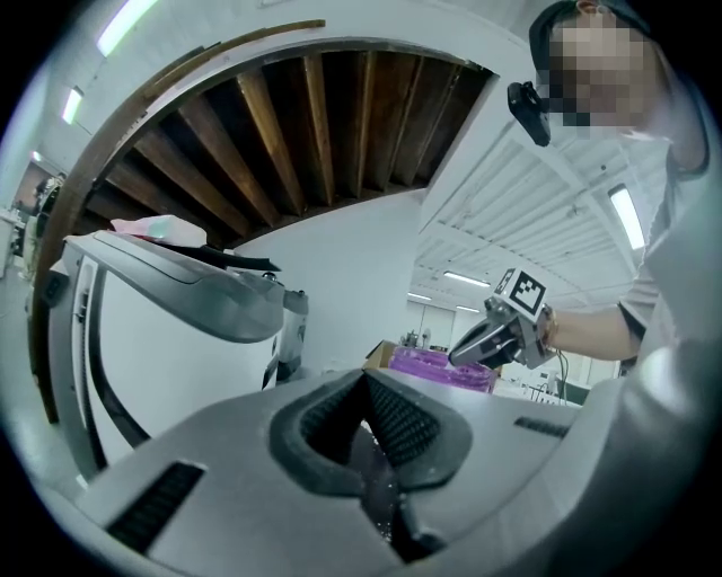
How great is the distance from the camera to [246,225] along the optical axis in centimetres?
132.2

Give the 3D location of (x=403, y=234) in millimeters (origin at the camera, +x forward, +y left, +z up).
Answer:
(1578, -412, 499)

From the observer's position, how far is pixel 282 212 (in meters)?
1.42

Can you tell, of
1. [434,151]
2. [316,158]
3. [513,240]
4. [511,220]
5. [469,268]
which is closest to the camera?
[316,158]

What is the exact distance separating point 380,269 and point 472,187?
141.9cm

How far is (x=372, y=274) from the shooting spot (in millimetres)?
1487

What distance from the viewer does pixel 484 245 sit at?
243.4 cm

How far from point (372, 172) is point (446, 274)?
10.272ft

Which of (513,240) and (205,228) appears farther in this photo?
(513,240)

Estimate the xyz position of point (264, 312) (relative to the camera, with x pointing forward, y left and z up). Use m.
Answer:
(0.334, 0.206, -0.057)

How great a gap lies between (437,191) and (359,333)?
1.56m

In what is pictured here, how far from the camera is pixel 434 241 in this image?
111.07 inches

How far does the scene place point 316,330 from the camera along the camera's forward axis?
136.9cm

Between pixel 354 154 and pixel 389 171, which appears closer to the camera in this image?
pixel 354 154

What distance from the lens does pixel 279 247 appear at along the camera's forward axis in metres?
1.42

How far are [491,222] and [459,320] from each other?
4.12 meters

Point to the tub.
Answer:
(442,367)

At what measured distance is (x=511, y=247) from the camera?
226.5 centimetres
